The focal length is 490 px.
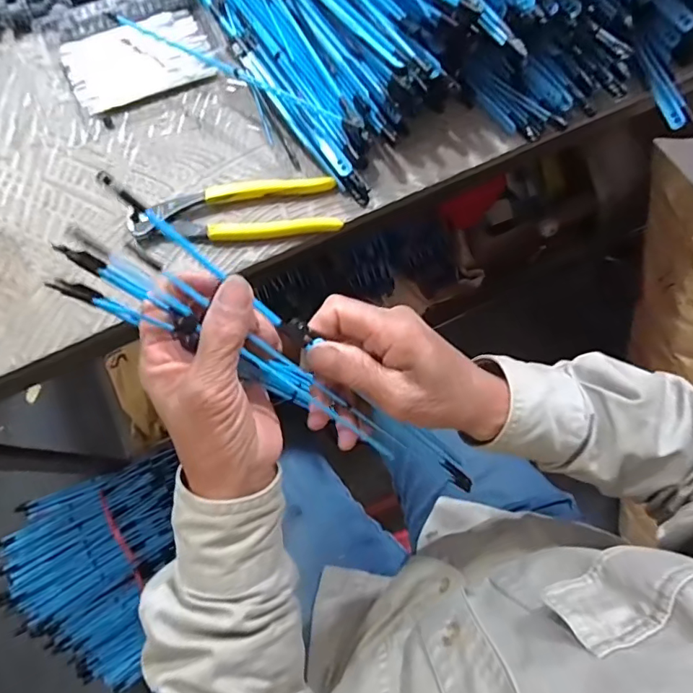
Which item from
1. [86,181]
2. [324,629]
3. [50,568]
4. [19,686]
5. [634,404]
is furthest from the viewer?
[19,686]

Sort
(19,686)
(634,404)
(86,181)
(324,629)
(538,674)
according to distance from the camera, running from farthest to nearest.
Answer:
1. (19,686)
2. (324,629)
3. (86,181)
4. (634,404)
5. (538,674)

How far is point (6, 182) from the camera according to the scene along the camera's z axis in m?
0.411

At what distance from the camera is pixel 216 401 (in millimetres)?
238

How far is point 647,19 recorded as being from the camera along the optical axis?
424 millimetres

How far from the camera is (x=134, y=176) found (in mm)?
415

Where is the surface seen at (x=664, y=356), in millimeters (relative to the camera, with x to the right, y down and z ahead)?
(477, 15, 737)

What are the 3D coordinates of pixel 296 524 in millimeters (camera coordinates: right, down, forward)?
(-54, 192, 531)

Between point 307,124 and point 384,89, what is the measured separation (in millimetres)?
68

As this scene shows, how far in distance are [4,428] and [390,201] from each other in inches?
42.98

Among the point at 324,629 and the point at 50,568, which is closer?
the point at 324,629

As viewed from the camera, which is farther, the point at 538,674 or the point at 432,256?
the point at 432,256

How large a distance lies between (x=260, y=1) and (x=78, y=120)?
0.625ft

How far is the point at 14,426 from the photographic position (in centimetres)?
110.2

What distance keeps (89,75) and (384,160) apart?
27.3cm

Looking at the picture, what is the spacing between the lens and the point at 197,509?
25.7 cm

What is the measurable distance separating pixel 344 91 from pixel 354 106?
0.053ft

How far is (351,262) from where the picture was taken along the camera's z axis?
0.917m

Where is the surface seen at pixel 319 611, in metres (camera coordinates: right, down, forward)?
(-0.027, 0.259, 0.482)

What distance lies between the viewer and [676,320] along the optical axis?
68.3 cm

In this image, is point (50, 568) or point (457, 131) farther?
point (50, 568)

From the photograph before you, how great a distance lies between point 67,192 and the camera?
411 millimetres

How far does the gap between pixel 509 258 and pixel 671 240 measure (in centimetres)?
39.0
